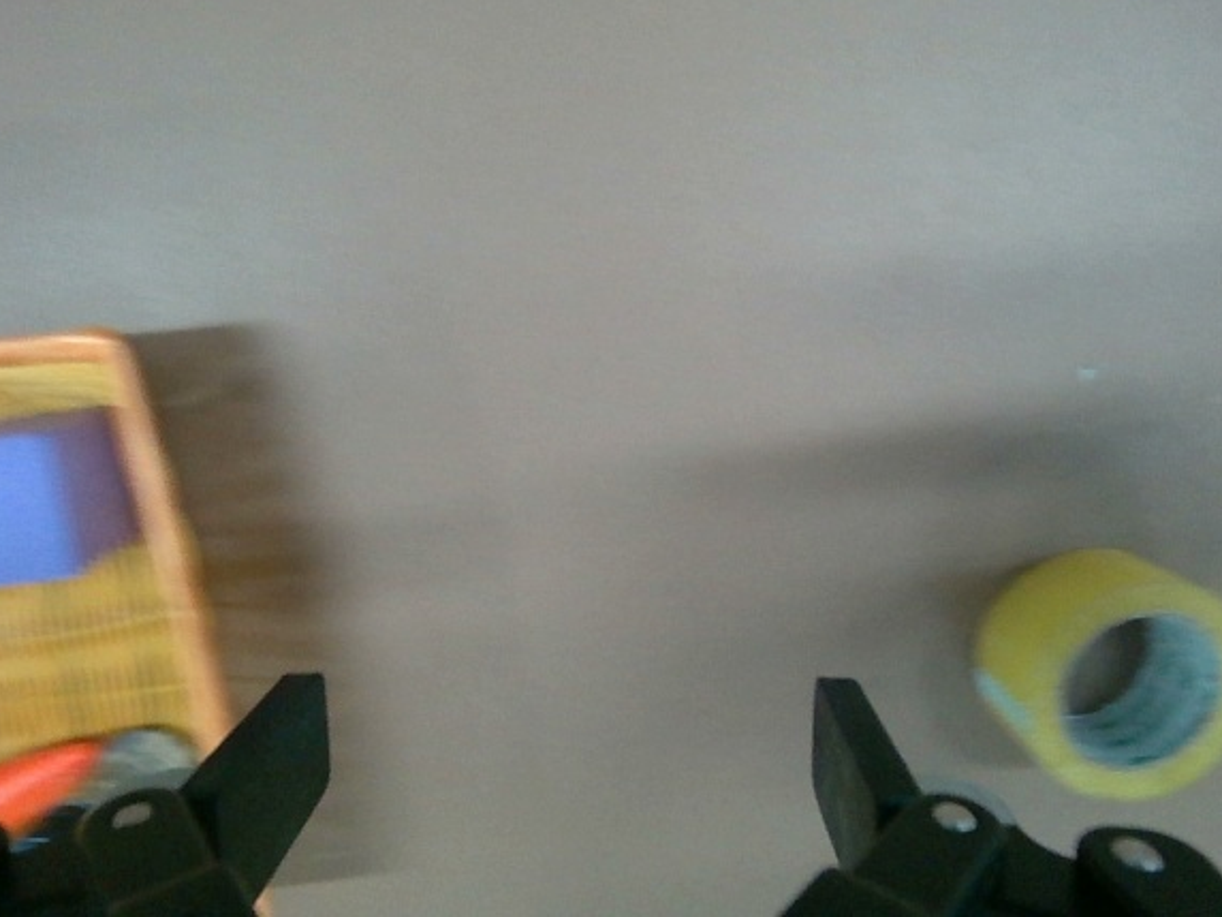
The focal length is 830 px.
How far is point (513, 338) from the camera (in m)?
0.39
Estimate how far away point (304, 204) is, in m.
0.38
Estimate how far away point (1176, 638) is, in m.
0.39
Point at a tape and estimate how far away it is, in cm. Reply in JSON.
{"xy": [1041, 657], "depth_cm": 37.2}
